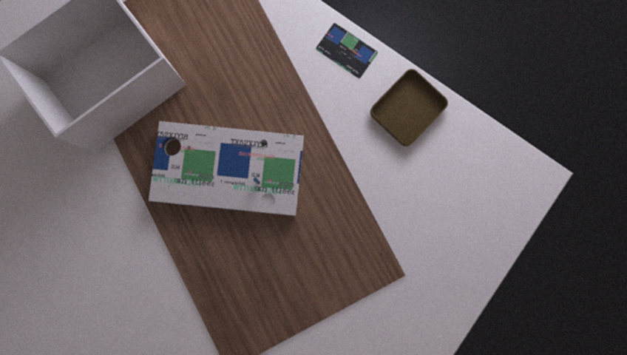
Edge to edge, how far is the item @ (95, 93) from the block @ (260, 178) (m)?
About 0.028m
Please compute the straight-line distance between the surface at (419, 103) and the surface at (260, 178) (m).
About 0.274m
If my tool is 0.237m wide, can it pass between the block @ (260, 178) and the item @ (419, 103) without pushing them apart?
No
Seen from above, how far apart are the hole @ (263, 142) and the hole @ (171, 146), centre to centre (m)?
About 0.139m
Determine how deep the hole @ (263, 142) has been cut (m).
About 0.011m
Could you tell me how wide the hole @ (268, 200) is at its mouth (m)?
About 0.021m
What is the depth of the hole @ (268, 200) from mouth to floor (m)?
About 0.003m
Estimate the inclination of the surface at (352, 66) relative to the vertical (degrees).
About 90 deg
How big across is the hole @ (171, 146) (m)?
About 0.029m
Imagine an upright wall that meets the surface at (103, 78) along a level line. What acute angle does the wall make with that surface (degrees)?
About 90 deg
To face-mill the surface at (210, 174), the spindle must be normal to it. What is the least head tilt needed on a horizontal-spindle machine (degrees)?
About 90 deg
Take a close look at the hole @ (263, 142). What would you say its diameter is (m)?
About 0.010m
